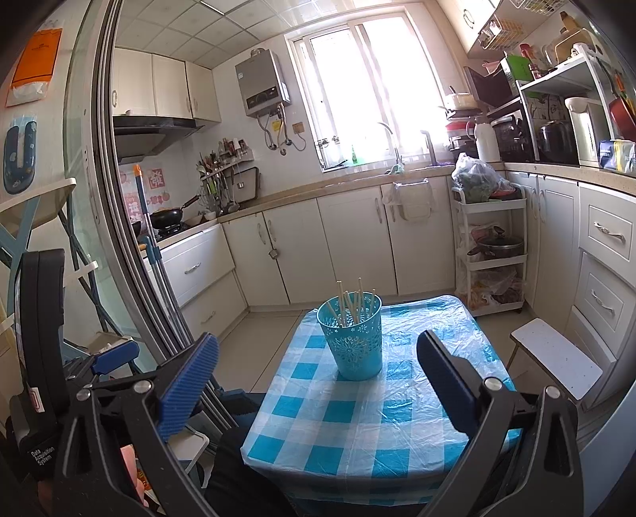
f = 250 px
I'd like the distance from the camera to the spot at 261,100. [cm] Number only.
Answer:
153.1
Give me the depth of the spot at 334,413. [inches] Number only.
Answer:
16.1
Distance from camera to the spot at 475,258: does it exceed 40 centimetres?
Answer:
yes
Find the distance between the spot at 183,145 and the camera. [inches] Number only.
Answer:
73.1
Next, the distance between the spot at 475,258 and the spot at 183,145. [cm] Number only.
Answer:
246.3
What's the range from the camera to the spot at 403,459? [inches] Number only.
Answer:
10.7
